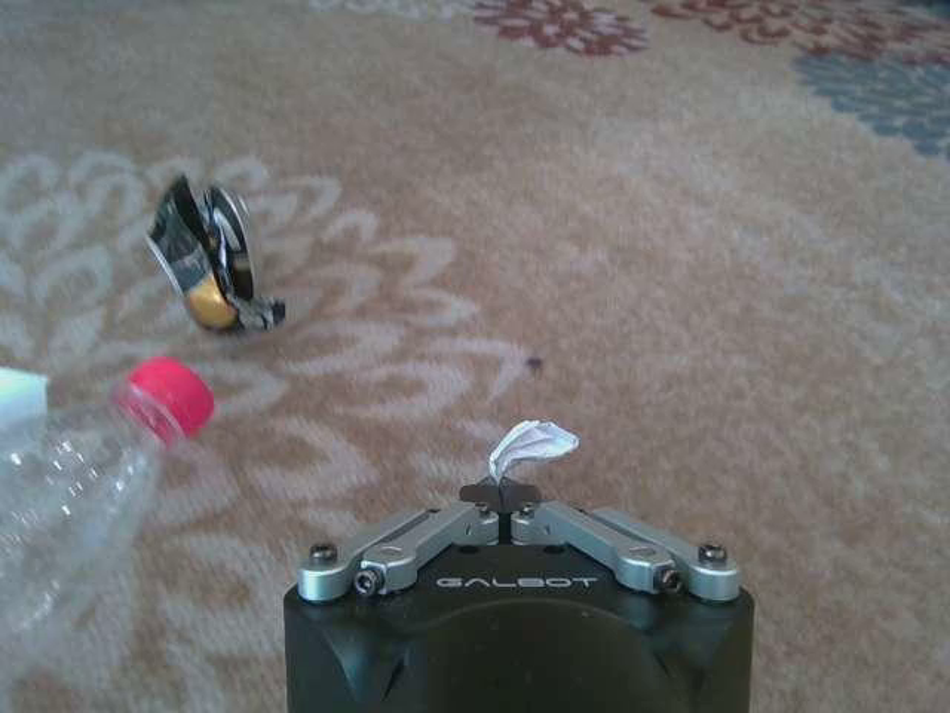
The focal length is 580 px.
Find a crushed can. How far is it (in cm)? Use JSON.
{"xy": [214, 265], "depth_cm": 25.1}
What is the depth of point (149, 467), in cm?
22.9
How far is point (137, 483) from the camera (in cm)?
22.3
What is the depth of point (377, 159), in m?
0.414
